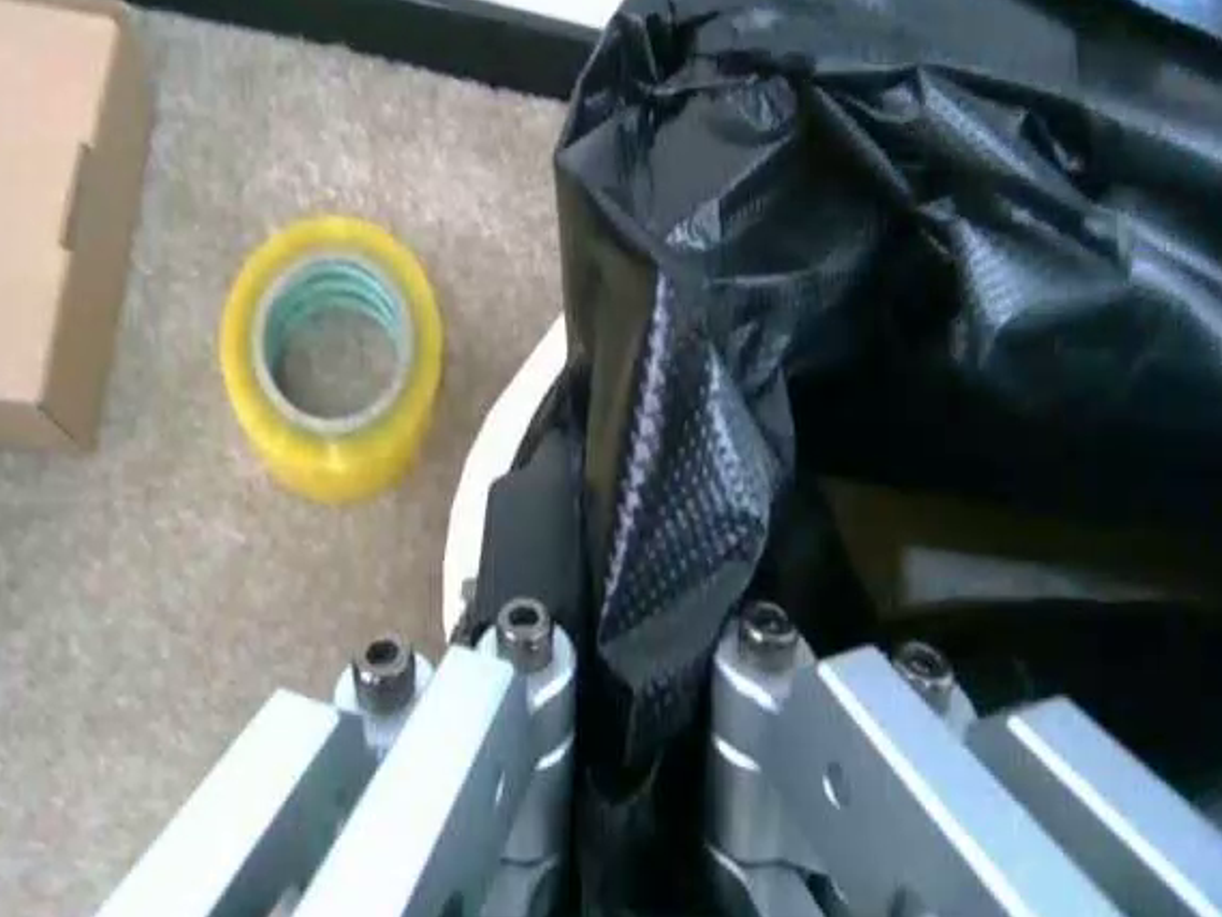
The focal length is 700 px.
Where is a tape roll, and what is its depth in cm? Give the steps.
Position in the image: (321, 265)
Edge pixels: (222, 359), (441, 359)
Span in the image = 441 − 222 = 219 px
Physical span ≈ 11.8 cm
Distance = focal length × physical span / span in the image = 700 × 11.8 / 219 = 37.7 cm
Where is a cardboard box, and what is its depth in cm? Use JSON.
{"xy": [5, 108], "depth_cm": 37.7}
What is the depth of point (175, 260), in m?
0.420
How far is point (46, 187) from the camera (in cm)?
37.0
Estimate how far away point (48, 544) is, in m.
0.362
